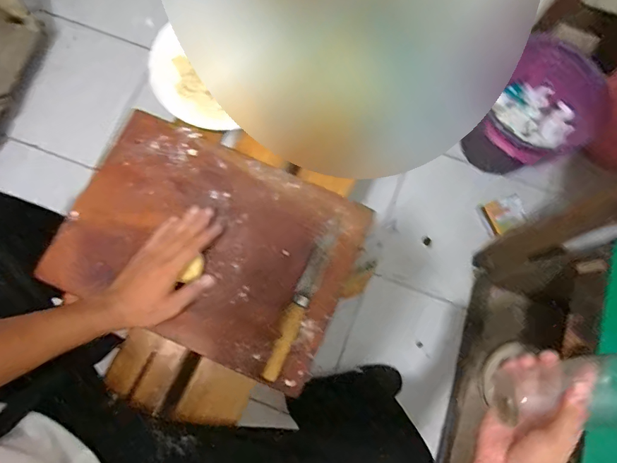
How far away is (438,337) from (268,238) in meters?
0.650

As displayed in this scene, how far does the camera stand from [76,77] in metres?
1.579

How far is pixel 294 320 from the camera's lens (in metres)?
0.565

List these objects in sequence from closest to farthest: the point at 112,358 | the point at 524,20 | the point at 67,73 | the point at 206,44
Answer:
the point at 112,358 < the point at 206,44 < the point at 524,20 < the point at 67,73

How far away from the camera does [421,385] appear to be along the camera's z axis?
1.052 metres

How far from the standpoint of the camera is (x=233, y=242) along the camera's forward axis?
2.006 ft

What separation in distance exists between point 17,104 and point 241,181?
937 millimetres

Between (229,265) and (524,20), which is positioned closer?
(229,265)

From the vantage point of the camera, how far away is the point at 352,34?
27.93 inches

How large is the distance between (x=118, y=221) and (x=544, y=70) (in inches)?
41.26

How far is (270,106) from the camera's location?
0.741 meters

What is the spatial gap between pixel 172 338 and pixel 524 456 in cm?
42.4

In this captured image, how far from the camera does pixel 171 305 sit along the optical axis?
547mm

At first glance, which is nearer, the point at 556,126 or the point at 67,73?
the point at 556,126

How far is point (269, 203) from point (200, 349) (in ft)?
0.736

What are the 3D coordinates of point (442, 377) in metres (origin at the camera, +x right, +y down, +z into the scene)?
(0.330, 0.359, 1.046)

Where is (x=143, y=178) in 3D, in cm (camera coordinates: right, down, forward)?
(-24.4, -7.9, 63.1)

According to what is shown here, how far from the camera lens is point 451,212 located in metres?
1.175

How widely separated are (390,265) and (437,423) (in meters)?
0.390

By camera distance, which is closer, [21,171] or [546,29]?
[546,29]

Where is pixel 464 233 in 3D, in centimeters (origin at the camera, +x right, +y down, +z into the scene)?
(42.6, 0.5, 116.7)

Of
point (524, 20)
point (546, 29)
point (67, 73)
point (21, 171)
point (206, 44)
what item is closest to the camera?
point (206, 44)

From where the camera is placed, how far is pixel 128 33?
170.7cm
